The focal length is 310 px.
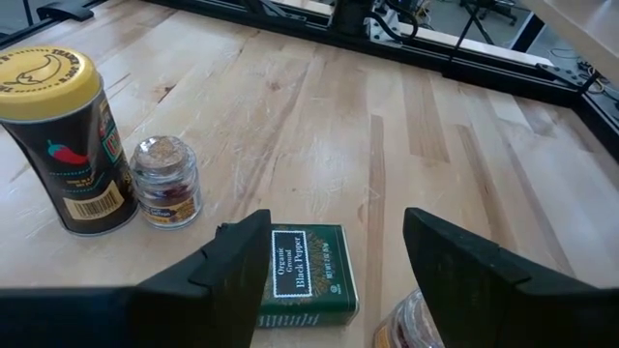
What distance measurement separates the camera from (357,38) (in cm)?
46.6

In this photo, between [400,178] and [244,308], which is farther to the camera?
[400,178]

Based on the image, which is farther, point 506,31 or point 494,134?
point 506,31

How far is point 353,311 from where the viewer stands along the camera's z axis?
6.87 inches

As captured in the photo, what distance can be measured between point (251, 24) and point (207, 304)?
1.609 feet

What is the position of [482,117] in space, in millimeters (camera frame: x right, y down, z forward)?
(225, -71, 405)

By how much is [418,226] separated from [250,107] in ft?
0.895

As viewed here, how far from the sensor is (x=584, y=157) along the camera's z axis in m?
0.379

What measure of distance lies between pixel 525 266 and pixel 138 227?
8.81 inches

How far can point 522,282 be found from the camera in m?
0.059

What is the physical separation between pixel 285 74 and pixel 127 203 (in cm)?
25.2

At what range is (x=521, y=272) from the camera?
0.205 feet

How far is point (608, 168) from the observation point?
0.369 metres

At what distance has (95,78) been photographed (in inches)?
6.13

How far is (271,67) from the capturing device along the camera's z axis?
40.3cm

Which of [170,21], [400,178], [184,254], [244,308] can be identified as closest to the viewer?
[244,308]

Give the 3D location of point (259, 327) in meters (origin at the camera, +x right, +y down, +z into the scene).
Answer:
(-0.028, 0.089, 0.178)

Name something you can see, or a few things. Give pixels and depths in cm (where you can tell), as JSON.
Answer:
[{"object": "green black-pepper tin", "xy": [305, 271], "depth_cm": 18.1}, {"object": "small glass jar", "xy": [166, 181]}]
